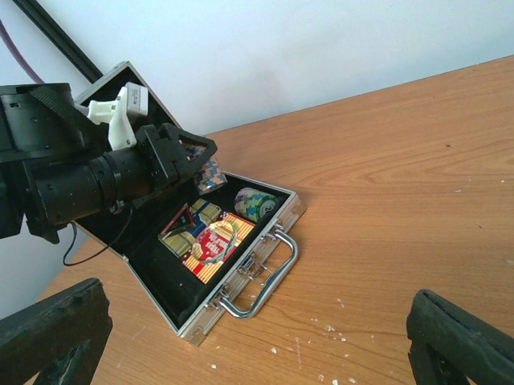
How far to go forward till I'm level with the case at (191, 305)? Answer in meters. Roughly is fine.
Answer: 0.17
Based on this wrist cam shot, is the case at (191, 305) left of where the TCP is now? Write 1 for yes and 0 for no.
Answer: 1
